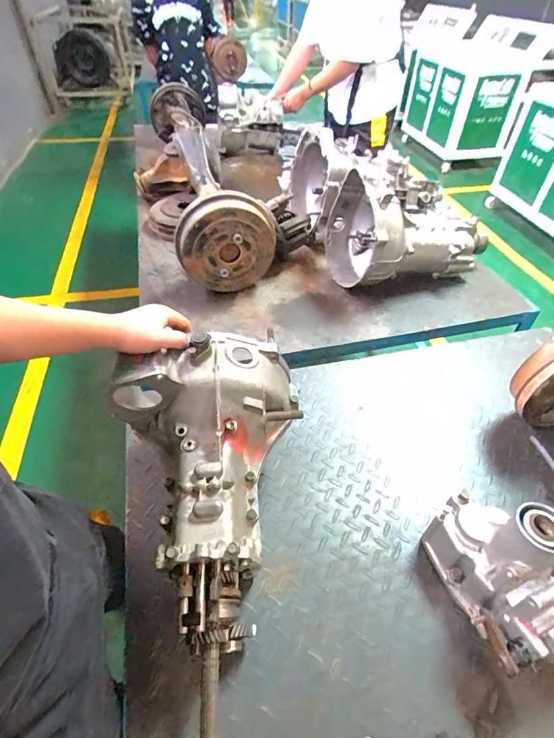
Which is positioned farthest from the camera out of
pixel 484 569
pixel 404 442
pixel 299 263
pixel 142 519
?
pixel 299 263

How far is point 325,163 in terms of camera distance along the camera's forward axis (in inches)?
46.63

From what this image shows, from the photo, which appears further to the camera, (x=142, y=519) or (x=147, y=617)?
(x=142, y=519)

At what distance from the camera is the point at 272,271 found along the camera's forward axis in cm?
125.0

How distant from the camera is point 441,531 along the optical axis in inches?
23.45

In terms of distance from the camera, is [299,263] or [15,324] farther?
[299,263]

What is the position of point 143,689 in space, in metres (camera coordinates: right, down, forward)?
(-0.173, 0.417, 0.503)

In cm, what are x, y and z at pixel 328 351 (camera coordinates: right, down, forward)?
(13.3, -4.6, 99.4)

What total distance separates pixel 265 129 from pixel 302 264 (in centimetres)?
104.7

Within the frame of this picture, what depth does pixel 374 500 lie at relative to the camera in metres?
0.70

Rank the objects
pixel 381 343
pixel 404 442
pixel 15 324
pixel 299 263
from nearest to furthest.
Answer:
pixel 15 324, pixel 404 442, pixel 381 343, pixel 299 263

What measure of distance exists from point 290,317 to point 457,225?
586mm

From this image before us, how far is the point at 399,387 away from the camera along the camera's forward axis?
2.867 feet

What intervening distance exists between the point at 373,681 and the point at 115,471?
4.480 feet

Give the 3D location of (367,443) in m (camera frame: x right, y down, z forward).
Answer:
(0.182, 0.150, 0.777)

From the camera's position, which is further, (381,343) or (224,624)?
(381,343)

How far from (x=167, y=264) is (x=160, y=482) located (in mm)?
771

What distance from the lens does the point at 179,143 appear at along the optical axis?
1.38 meters

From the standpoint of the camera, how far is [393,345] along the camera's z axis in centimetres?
102.0

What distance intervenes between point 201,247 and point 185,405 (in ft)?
1.89

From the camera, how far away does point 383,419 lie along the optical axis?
818mm

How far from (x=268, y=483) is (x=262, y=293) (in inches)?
24.08

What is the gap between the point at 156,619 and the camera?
553 mm
